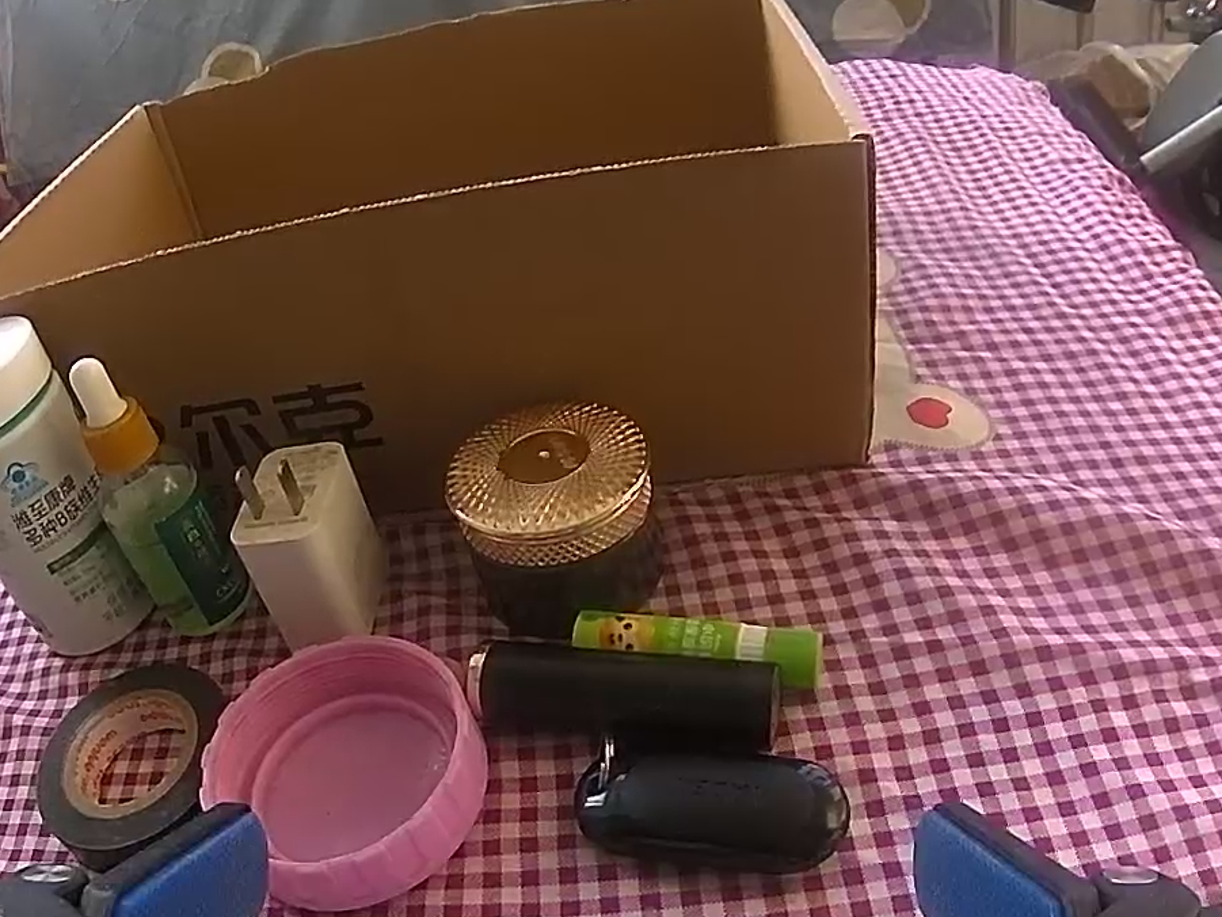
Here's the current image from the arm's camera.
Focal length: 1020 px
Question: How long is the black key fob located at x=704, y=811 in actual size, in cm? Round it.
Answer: 6 centimetres

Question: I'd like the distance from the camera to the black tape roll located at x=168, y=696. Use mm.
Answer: 273 millimetres

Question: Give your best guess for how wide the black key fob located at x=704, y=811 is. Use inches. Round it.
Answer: 1 inch

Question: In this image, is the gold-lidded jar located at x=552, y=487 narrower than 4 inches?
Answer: Yes

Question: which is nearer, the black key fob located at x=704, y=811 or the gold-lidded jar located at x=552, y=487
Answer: The black key fob

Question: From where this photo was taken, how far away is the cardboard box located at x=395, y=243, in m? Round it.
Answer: 0.26 metres

